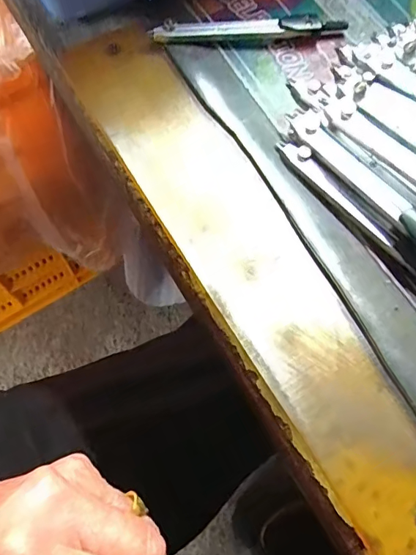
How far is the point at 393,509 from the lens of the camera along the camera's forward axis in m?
0.17

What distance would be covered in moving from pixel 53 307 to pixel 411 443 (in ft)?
2.54

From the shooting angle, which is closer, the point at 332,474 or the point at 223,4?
the point at 332,474

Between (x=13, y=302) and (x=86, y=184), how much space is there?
35.8cm

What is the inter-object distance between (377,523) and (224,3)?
0.28m

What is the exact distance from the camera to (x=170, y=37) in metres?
0.25

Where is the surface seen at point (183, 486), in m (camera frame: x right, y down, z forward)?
(-0.018, 0.155, 0.332)

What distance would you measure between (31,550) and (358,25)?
0.30 meters

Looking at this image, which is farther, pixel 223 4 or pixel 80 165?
pixel 80 165

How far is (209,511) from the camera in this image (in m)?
0.33

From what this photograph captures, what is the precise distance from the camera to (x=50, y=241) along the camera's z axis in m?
0.62

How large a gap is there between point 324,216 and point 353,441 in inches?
4.02

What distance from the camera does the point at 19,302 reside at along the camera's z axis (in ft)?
2.62

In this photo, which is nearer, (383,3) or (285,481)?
(383,3)

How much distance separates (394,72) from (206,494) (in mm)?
304

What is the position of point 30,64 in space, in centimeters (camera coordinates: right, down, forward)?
(-15.4, -18.6, 38.8)

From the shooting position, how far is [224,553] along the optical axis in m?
0.72

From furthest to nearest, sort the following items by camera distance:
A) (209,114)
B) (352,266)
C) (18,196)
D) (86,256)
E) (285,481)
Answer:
(285,481), (86,256), (18,196), (209,114), (352,266)

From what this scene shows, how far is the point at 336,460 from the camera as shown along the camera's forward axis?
0.18m

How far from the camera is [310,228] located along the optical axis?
20.9 cm

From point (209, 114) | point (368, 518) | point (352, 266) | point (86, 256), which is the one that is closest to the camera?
point (368, 518)

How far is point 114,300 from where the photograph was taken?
86.0 centimetres

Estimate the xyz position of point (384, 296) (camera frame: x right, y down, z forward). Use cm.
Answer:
(7.9, 0.9, 20.0)
